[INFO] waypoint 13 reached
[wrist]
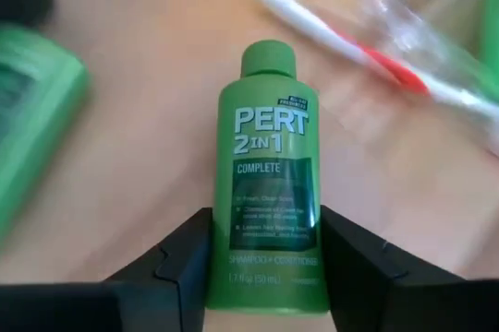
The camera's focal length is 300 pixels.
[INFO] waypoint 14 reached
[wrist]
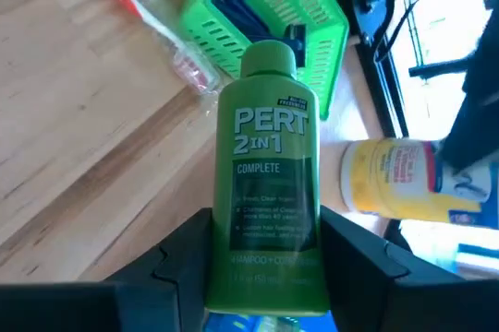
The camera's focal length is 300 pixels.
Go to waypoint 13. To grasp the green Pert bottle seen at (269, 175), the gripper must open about 0.033 m.
